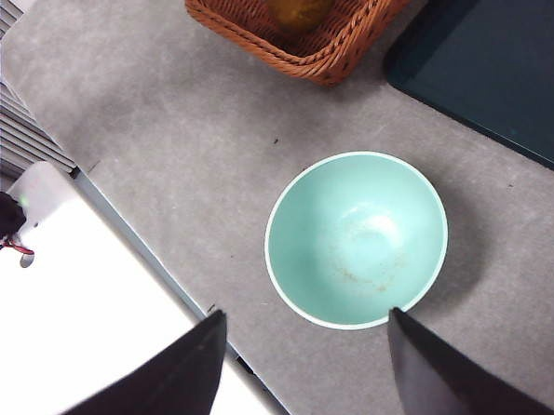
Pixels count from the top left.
<question>relative to the basket at (321, 56), is the mint-green bowl at (357, 233) down or up in the photo</question>
<answer>down</answer>
<question>Is advancing the gripper 10 centimeters too little to take its fingertips up to the mint-green bowl at (357, 233)? (yes/no)</question>
<answer>yes</answer>
<question>Gripper to the right of the basket at (321, 56)? (yes/no)</question>
<answer>no</answer>
<question>In the photo, do the fingertips sit to the right or to the left of the mint-green bowl at (357, 233)?</question>
<answer>left</answer>
